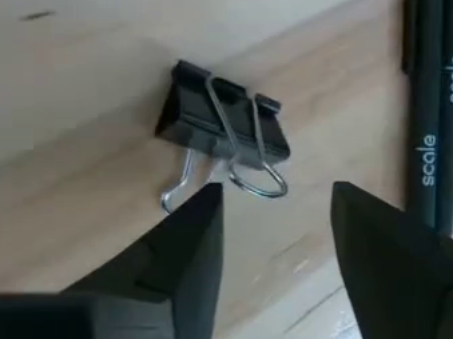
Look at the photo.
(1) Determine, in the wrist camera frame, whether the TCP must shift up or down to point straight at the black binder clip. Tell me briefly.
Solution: In the gripper's camera frame, the direction toward the black binder clip is up.
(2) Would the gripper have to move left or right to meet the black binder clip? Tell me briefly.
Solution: The black binder clip is positioned to the gripper's left.
